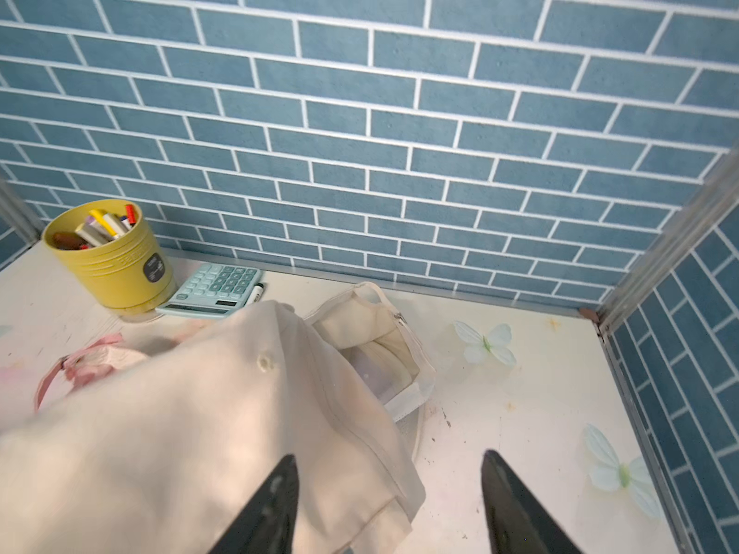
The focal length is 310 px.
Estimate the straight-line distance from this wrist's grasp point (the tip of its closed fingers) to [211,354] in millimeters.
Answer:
81

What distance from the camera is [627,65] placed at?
0.359m

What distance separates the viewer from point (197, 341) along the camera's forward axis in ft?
0.433

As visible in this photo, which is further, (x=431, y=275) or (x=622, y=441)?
(x=431, y=275)

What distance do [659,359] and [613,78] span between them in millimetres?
433

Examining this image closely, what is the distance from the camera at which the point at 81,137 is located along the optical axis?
548 millimetres

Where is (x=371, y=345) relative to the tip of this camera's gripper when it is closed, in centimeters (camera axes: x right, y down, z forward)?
(0.0, 5.8, 44.4)

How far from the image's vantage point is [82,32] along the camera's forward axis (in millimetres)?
440

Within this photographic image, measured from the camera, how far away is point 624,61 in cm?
35.8

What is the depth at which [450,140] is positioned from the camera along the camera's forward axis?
45.6cm

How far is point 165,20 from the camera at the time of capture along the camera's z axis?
415 millimetres

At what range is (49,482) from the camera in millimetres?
96

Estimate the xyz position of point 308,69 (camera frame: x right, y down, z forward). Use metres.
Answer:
(-0.080, -0.257, 0.426)

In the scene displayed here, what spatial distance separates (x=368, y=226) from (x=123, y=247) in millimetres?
372

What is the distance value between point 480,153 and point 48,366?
718 millimetres

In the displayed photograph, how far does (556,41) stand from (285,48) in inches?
12.97

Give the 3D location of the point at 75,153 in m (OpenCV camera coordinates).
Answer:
(-0.513, -0.200, 0.571)

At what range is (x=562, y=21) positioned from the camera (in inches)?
13.73

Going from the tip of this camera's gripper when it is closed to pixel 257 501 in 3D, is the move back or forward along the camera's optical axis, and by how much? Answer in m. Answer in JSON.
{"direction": "back", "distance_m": 0.022}

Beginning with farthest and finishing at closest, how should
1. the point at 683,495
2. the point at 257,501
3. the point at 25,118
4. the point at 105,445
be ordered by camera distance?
1. the point at 25,118
2. the point at 683,495
3. the point at 105,445
4. the point at 257,501

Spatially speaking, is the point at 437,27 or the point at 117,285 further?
the point at 117,285

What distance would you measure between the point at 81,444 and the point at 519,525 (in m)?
0.132

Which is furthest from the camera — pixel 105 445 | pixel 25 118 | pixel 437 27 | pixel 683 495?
pixel 25 118

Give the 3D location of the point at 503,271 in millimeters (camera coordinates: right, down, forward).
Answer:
(262, -9, 596)

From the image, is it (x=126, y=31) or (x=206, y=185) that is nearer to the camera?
(x=126, y=31)

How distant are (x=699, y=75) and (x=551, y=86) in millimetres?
157

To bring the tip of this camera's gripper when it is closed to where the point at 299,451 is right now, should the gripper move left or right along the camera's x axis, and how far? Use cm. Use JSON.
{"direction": "left", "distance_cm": 3.8}
